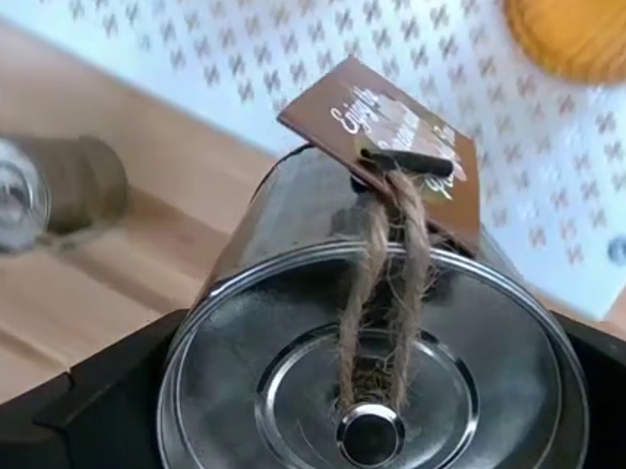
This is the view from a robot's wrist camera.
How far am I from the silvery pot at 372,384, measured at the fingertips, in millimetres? 28
